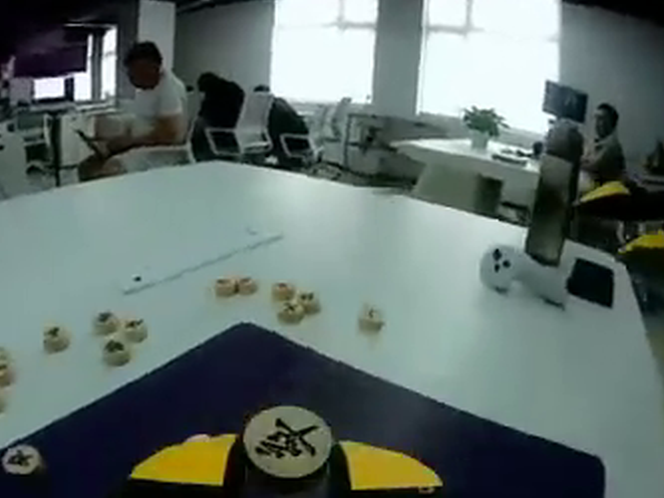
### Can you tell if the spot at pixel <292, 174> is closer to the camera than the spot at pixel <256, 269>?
No.

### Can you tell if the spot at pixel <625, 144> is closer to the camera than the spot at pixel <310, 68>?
Yes.

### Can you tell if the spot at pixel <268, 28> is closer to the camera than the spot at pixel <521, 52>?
No.

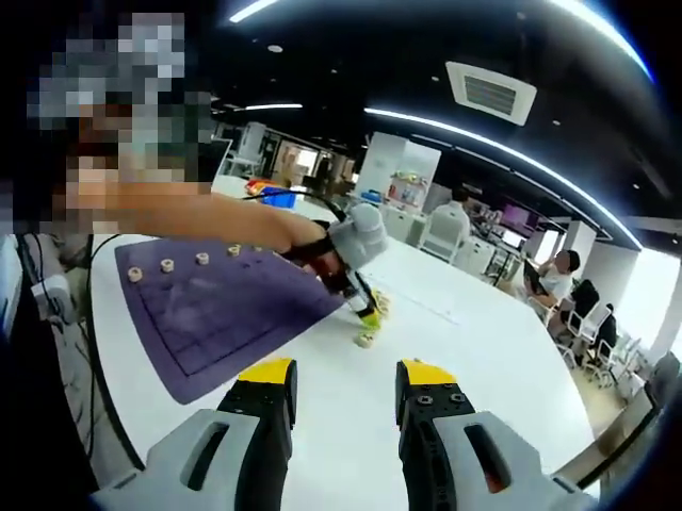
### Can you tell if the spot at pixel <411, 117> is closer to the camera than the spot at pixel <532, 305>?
No.

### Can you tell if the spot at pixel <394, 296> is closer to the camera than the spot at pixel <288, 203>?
Yes.

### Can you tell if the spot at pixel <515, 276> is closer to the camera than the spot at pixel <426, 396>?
No.

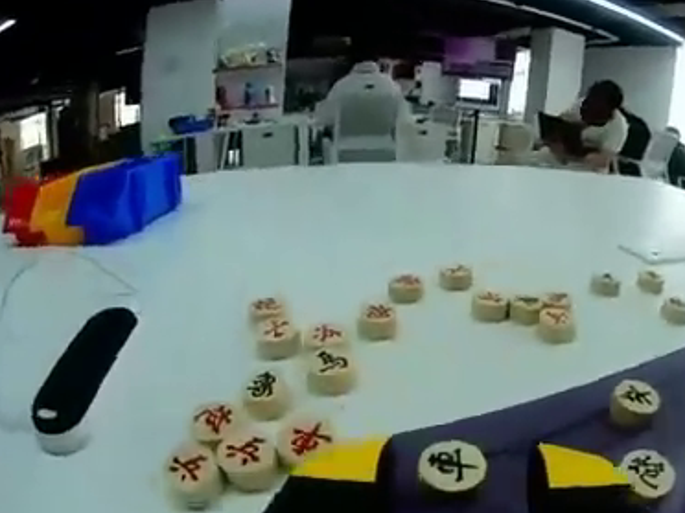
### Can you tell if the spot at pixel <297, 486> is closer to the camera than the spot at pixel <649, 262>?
Yes.

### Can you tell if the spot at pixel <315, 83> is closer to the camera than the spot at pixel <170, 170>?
No.

